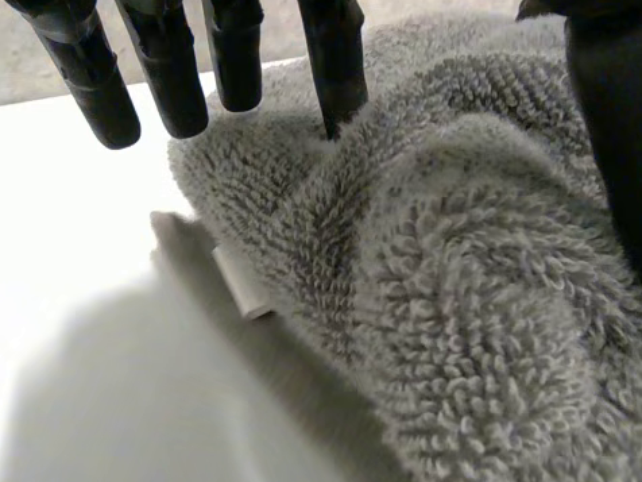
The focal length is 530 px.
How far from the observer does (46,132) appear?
0.507m

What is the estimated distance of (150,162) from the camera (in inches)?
17.82

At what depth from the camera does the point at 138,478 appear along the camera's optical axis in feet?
0.743

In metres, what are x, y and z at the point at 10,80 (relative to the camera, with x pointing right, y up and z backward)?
(-0.331, 0.171, -0.578)

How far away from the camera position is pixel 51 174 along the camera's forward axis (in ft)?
1.427

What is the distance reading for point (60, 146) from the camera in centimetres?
48.1

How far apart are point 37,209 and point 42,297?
0.104 metres

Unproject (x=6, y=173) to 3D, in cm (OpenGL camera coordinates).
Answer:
(-25.6, 5.4, -43.8)

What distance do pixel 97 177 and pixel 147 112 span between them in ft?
0.464

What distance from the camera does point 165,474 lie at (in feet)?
0.748

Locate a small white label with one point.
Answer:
[242,282]

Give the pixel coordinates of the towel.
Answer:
[470,330]

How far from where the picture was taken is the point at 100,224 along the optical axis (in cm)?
37.3

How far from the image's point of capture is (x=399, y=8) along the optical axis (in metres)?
0.776
